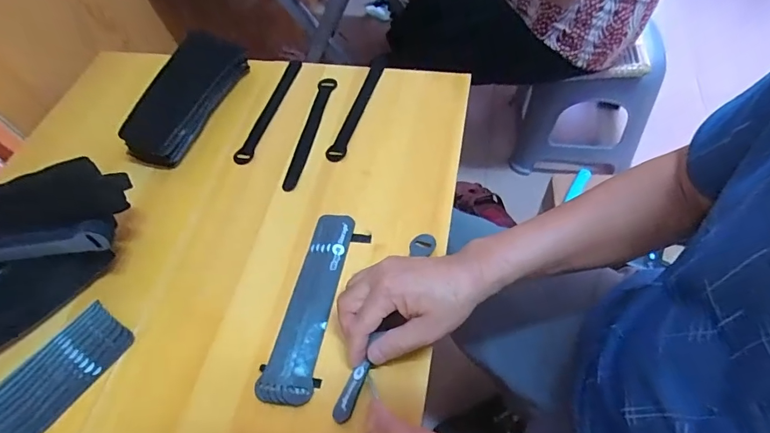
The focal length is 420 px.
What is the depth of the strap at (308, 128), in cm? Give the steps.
Opposite edges: (330, 78), (285, 191)
Physical span ≈ 16.3 cm
Apparent span = sqrt((330 - 285)^2 + (191 - 78)^2) = 122 px
Depth = focal length * physical span / apparent span = 420 * 16.3 / 122 = 56.1 cm
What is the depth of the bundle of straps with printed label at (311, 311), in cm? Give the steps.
Opposite edges: (349, 216), (277, 405)
Physical span ≈ 20.6 cm
Apparent span = sqrt((349 - 277)^2 + (405 - 216)^2) = 202 px
Depth = focal length * physical span / apparent span = 420 * 20.6 / 202 = 42.8 cm
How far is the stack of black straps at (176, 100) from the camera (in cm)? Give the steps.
Opposite edges: (229, 41), (139, 162)
Physical span ≈ 19.5 cm
Apparent span = sqrt((229 - 139)^2 + (162 - 41)^2) = 151 px
Depth = focal length * physical span / apparent span = 420 * 19.5 / 151 = 54.2 cm
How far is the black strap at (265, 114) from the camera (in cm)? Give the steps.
Opposite edges: (300, 61), (238, 164)
Physical span ≈ 16.7 cm
Apparent span = sqrt((300 - 238)^2 + (164 - 61)^2) = 120 px
Depth = focal length * physical span / apparent span = 420 * 16.7 / 120 = 58.5 cm
